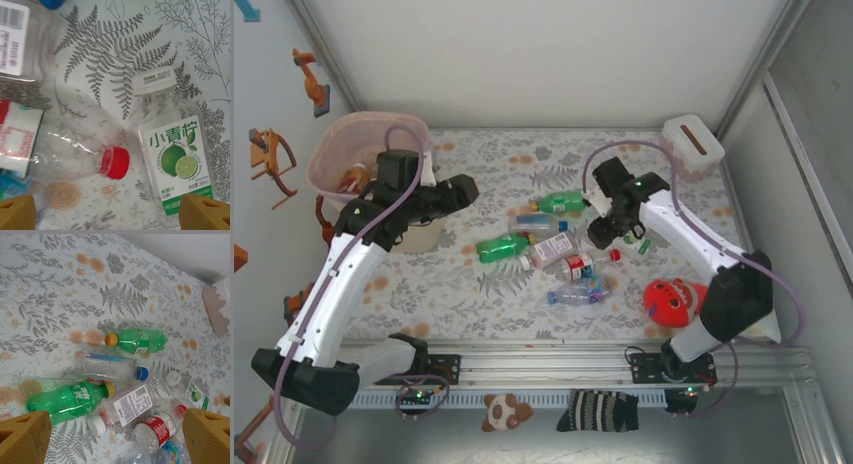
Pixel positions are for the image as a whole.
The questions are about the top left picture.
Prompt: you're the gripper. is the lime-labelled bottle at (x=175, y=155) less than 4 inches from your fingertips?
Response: no

